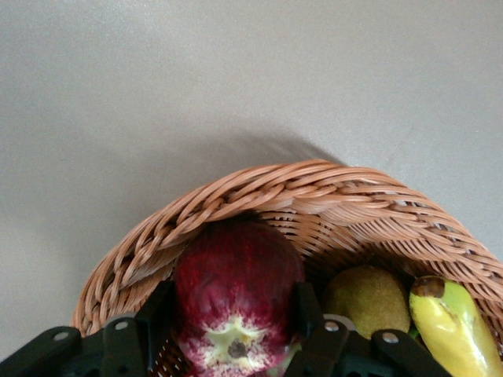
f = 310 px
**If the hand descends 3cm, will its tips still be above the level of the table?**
Yes

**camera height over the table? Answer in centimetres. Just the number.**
19.9

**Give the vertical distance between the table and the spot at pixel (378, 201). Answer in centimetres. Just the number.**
6.3

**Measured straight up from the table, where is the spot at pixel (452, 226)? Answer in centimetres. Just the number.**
6.4

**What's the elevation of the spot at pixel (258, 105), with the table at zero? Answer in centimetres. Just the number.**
0.0

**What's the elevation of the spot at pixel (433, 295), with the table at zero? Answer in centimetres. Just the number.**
6.2

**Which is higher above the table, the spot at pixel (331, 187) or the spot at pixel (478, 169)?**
spot at pixel (331, 187)

